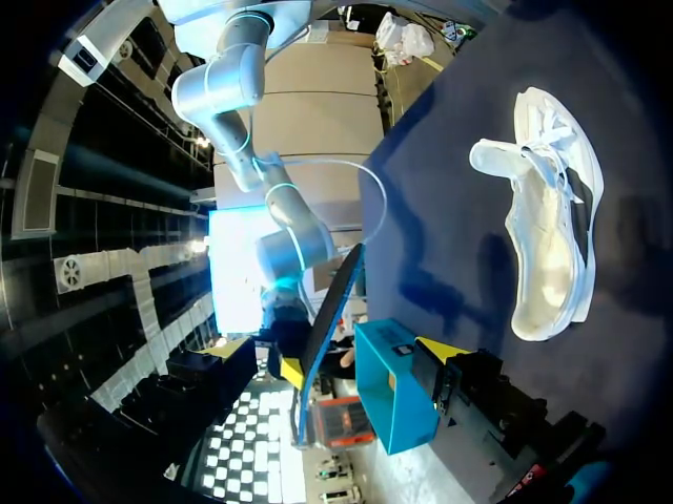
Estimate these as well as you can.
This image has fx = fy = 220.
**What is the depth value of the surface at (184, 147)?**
172.2 inches

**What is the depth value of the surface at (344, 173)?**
84.7 inches

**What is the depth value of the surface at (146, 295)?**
141.7 inches

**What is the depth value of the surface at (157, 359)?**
143.9 inches

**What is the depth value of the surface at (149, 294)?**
146.3 inches

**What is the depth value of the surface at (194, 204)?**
207.7 inches

